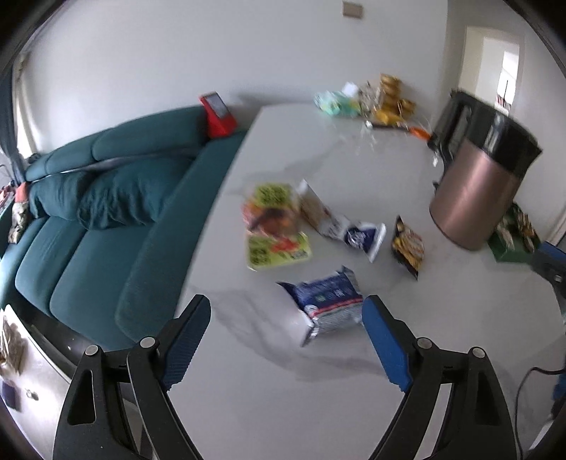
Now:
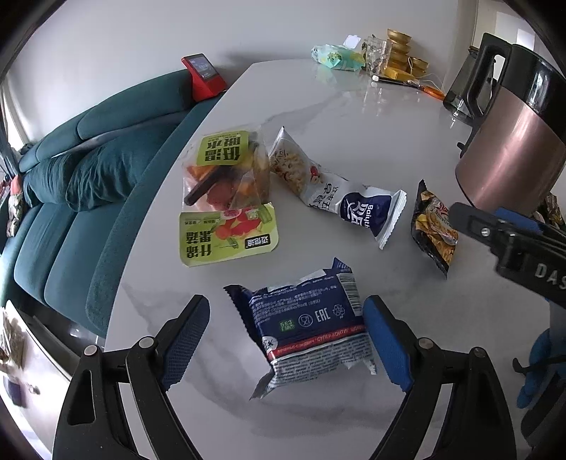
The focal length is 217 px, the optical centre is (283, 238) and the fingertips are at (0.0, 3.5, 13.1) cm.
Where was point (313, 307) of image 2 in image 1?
[334, 290]
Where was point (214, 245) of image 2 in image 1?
[270, 256]
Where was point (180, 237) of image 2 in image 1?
[247, 252]
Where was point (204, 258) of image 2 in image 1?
[264, 264]
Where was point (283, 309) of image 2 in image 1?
[318, 291]
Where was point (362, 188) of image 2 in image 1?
[357, 222]
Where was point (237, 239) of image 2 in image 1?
[284, 253]
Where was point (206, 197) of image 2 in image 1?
[262, 227]
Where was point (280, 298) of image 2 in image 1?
[315, 285]
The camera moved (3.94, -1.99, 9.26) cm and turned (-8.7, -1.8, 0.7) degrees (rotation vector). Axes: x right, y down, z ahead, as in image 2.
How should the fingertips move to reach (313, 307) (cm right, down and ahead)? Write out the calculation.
In image 1: (334, 290)
Lens distortion: small
Without the rotation = (334, 290) rotated by (8.7, 1.8, -0.7) degrees = (340, 256)
Disparity in y = 256 - 307 = -51 px
Pixels from centre = 256 - 238 = 18 px
Depth = (focal length * move down - pixels from centre * move ahead) / disparity = (217 * (-1.99) - 18 * 9.26) / (-51) = (-431.83 - 166.68) / (-51) = -598.51 / (-51) = 11.7 cm
Right of the camera ≈ 1.6 cm
Down from the camera ≈ 3.9 cm
From the fingertips = (right, down, depth) - fingertips = (1.6, 3.9, 11.7) - (0.0, 3.5, 13.1) = (1.6, 0.4, -1.4) cm
If I closed now, would that point be between the fingertips? yes
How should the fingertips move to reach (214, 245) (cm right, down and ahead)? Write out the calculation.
In image 1: (270, 256)
Lens distortion: small
Without the rotation = (270, 256) rotated by (8.7, 1.8, -0.7) degrees = (277, 223)
Disparity in x = 277 - 214 = 63 px
Pixels from centre = 277 - 283 = -6 px
Depth = (focal length * move right - pixels from centre * move ahead) / disparity = (217 * 3.94 - (-6) * 9.26) / 63 = (854.98 - (-55.56)) / 63 = 910.54 / 63 = 14.5 cm
Right of the camera ≈ -4.8 cm
Down from the camera ≈ 0.5 cm
From the fingertips = (right, down, depth) - fingertips = (-4.8, 0.5, 14.5) - (0.0, 3.5, 13.1) = (-4.8, -3.0, 1.4) cm
If I closed now, would that point be between the fingertips? no
